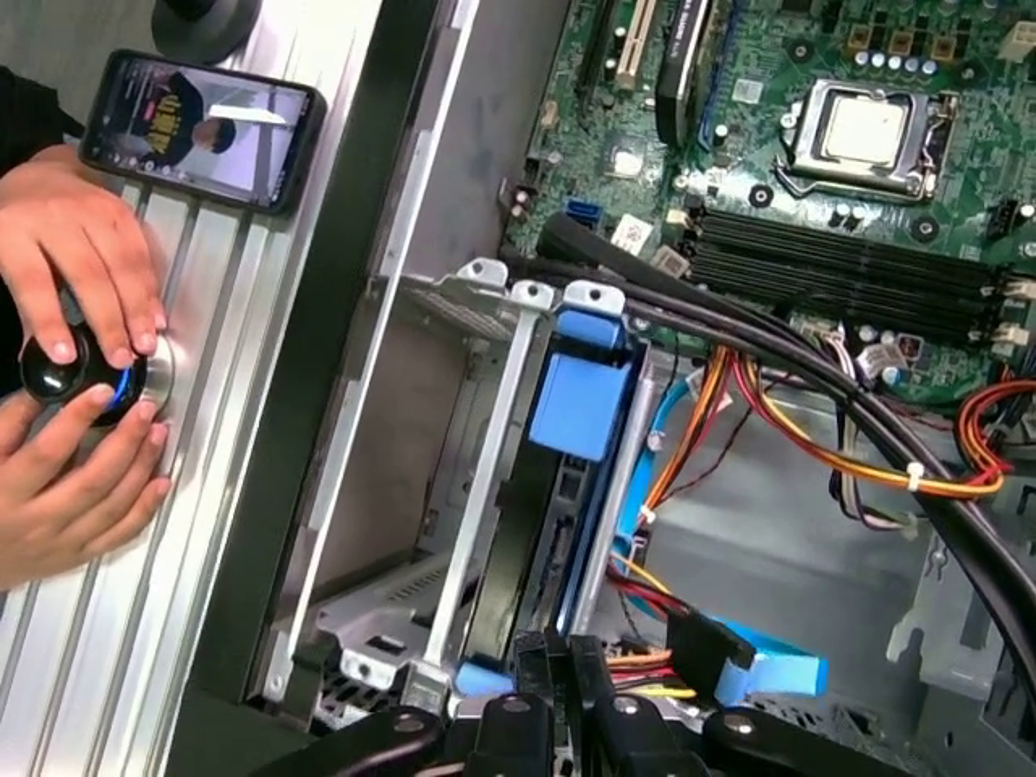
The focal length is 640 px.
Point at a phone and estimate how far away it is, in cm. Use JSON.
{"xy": [224, 136], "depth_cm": 38.9}
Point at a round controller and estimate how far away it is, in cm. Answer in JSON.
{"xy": [55, 384], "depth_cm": 35.5}
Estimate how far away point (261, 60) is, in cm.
40.0
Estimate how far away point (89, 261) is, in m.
0.362
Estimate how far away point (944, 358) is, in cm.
29.0
